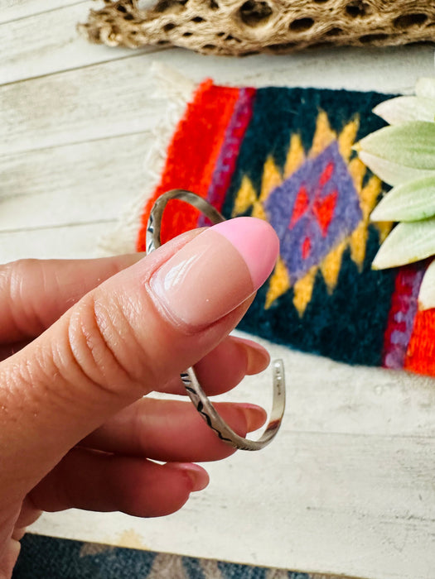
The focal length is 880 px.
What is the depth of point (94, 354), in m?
0.144
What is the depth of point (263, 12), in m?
0.231
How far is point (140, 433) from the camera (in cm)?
19.3
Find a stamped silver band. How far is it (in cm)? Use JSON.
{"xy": [189, 373], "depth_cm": 16.5}
